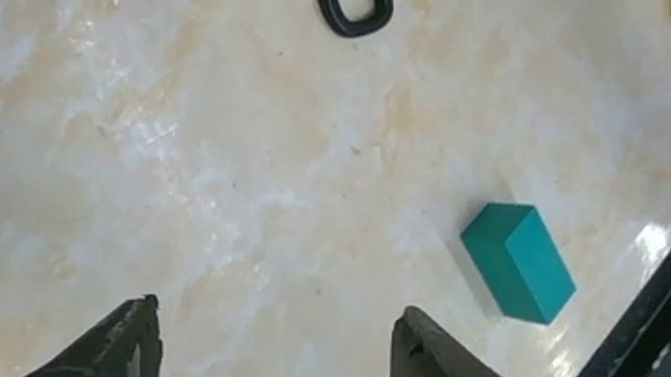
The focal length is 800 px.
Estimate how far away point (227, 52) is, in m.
0.280
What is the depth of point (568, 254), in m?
0.393
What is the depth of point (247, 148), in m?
0.287
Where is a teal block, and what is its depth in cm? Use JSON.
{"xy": [506, 241], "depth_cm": 33.2}
